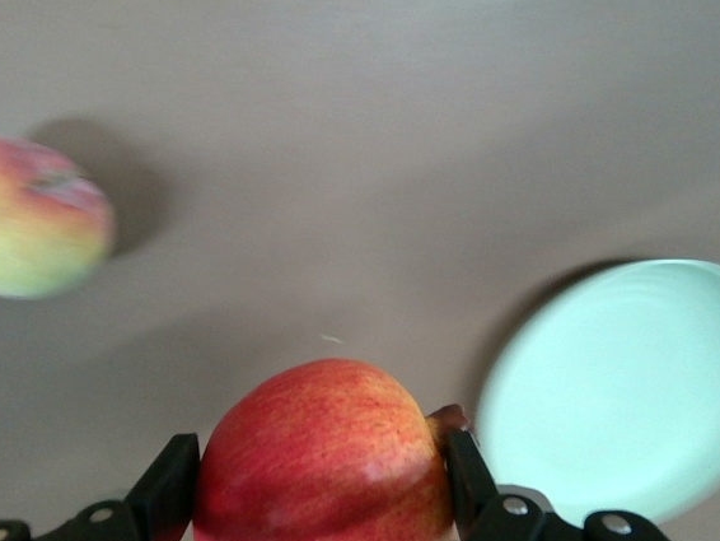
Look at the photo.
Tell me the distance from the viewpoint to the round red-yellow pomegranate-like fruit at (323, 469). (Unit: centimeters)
12.5

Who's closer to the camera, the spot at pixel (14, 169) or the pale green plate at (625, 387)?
spot at pixel (14, 169)

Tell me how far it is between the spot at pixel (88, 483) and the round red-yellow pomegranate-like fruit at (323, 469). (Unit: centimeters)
28.1

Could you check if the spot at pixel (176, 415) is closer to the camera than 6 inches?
No

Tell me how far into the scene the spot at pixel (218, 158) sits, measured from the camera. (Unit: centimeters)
27.4

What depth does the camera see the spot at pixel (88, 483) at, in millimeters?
326

